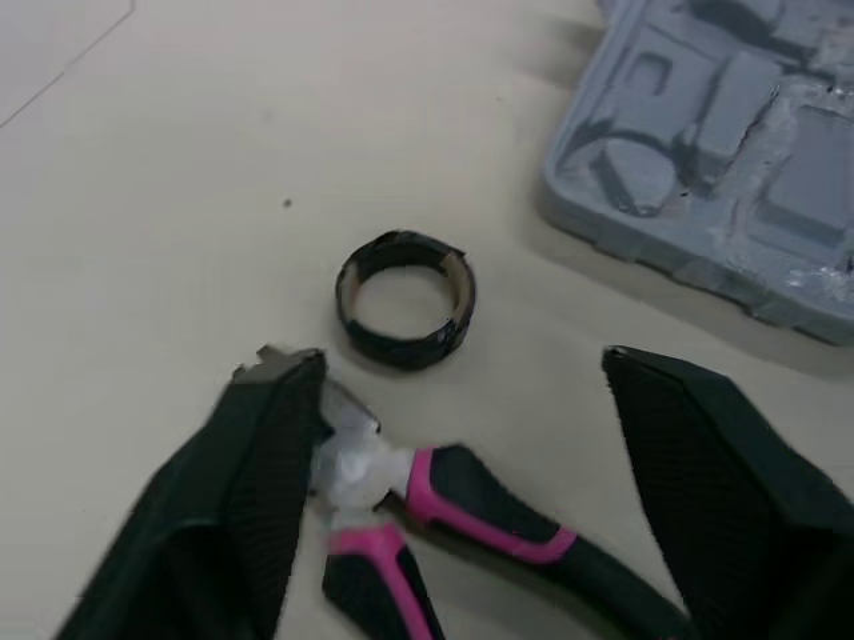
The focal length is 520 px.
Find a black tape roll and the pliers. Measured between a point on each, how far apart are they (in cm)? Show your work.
Black tape roll: at (395, 247), depth ≈ 16.4 cm
Pliers: at (446, 487), depth ≈ 12.5 cm
Offset in the image plane ≈ 6.5 cm
Depth offset = 16.4 - 12.5 = 3.9 cm
Distance = √(offset in the image plane² + depth offset²) = √(6.5² + 3.9²) = 7.6 cm
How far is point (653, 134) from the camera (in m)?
0.182
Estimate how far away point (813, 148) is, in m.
0.180
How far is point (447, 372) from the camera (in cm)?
15.3
